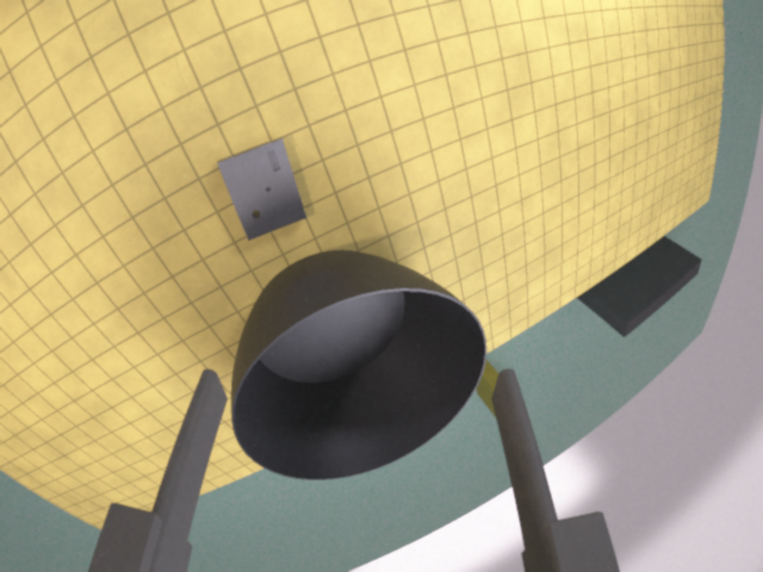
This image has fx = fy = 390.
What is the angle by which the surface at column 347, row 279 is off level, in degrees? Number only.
82

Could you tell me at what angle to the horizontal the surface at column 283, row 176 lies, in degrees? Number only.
1

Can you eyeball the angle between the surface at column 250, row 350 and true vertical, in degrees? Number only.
6

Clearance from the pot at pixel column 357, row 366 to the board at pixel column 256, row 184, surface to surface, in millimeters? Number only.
38

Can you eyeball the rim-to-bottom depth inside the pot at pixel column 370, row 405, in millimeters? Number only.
125

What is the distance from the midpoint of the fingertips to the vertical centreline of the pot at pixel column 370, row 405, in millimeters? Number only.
181

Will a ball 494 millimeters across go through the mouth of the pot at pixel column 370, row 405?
no

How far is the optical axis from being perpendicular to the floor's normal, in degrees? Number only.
50

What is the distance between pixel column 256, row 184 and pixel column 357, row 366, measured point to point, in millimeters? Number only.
271

